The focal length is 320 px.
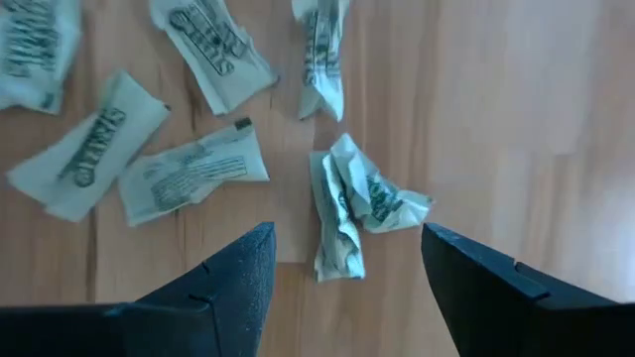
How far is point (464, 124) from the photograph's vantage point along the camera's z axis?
0.490 feet

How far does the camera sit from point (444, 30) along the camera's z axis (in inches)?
5.78

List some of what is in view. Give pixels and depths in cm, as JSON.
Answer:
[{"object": "crumpled sachet", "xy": [338, 218], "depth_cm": 12.9}]

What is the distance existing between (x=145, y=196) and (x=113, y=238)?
0.076 ft

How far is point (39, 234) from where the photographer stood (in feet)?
0.428

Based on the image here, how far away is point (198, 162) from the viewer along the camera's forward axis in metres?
0.131

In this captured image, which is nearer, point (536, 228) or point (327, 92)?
point (327, 92)

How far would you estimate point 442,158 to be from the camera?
0.149 m

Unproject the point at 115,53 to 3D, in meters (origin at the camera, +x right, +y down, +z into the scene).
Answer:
(-0.085, -0.052, 0.131)

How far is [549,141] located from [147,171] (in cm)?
18.3

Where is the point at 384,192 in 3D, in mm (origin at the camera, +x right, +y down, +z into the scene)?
(27, 5, 139)

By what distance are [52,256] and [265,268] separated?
103 millimetres

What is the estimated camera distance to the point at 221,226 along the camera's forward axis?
13.8cm

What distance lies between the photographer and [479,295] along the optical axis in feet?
0.243

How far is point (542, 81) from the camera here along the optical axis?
0.153 metres

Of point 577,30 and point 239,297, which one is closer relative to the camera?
point 239,297

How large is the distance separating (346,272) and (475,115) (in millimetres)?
93

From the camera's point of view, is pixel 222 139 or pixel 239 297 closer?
pixel 239 297
